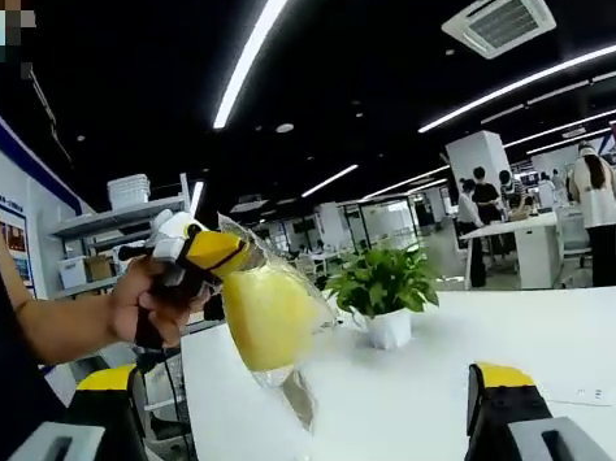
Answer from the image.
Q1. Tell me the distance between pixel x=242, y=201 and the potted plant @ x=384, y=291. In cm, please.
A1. It's about 529 cm.

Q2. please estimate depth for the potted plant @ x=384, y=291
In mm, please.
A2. Looks like 732 mm.

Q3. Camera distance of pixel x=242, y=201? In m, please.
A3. 5.71 m.

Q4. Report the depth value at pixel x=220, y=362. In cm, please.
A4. Pixel x=220, y=362 sits about 100 cm away.

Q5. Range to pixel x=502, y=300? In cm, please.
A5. Somewhere near 83 cm.

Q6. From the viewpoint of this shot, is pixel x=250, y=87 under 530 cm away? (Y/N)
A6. Y

